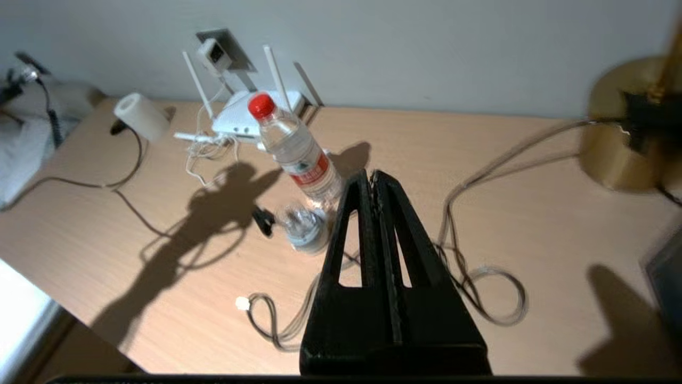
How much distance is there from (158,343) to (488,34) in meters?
0.68

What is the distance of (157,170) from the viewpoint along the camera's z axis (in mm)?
849

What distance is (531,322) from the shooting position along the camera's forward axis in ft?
1.25

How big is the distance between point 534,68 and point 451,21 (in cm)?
13.0

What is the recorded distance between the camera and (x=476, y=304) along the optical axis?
0.41 m

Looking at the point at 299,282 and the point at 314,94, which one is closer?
the point at 299,282

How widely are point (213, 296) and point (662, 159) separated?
629 millimetres

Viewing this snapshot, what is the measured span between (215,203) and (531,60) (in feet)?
1.95

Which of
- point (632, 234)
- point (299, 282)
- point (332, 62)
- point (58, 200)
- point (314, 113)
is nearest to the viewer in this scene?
point (632, 234)

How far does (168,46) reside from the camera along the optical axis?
0.78m

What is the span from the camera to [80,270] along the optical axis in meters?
0.76

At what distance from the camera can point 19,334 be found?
0.77m

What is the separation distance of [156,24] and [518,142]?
74.0 cm

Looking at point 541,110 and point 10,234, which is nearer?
point 541,110

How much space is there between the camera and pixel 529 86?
19.29 inches

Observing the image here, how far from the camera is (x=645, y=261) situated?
0.37 meters

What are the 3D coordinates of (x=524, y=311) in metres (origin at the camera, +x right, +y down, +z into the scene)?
(0.206, 0.134, 0.390)

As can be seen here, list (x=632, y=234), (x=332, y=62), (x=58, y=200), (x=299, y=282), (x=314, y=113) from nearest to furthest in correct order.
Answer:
(x=632, y=234) → (x=299, y=282) → (x=332, y=62) → (x=314, y=113) → (x=58, y=200)

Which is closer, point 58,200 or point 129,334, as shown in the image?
point 129,334

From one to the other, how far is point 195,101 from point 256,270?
0.63 metres

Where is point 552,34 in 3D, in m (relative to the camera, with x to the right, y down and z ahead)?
(0.253, -0.192, 0.412)

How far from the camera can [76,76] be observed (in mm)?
1165

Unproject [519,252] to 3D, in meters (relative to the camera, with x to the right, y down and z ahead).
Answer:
(0.218, 0.073, 0.425)
